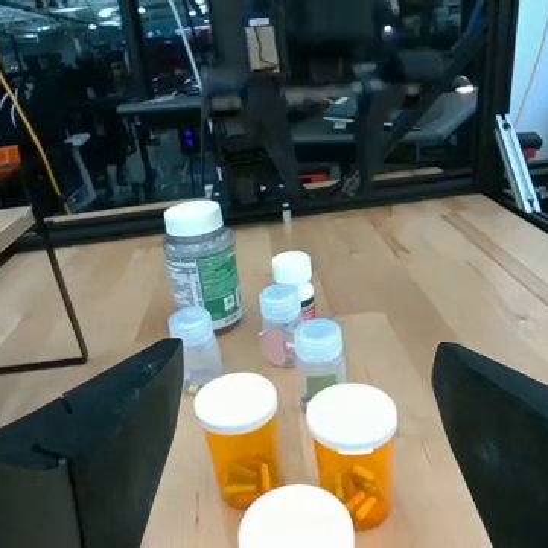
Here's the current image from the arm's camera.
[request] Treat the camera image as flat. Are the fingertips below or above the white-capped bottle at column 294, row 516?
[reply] above
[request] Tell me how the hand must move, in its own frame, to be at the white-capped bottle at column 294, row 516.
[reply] right 0.1 cm, then down 9.4 cm, then forward 5.0 cm
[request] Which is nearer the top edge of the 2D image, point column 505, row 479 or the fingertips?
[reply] the fingertips
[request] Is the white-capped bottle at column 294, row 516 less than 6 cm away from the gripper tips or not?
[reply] no
